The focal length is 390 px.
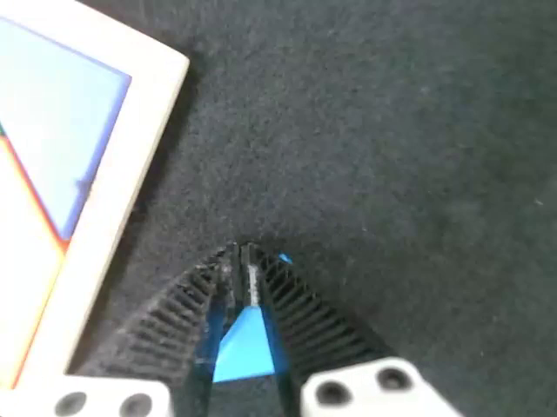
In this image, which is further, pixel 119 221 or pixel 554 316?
pixel 554 316

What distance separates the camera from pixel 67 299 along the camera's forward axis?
11.8cm

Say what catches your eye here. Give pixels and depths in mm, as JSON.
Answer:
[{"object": "small light-blue triangle", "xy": [242, 352], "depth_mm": 127}]

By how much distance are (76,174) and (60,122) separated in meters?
0.014

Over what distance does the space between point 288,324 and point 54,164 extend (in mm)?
77

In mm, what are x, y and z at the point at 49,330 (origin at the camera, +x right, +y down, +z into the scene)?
(-68, 39, 120)

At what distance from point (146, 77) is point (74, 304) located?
7.0cm

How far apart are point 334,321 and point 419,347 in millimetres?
58

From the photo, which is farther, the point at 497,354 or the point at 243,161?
the point at 497,354

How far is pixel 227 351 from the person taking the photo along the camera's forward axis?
0.126 meters

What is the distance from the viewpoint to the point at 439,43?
11.3 cm

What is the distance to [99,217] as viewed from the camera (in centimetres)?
11.4

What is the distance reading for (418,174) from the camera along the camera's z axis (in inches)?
4.77

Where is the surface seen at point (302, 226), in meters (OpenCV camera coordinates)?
(0.009, 0.007, 0.122)

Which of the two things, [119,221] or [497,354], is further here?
[497,354]

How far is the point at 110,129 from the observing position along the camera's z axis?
10.7cm

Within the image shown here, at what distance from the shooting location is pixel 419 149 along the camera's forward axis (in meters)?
0.119

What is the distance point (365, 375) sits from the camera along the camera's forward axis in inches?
3.05
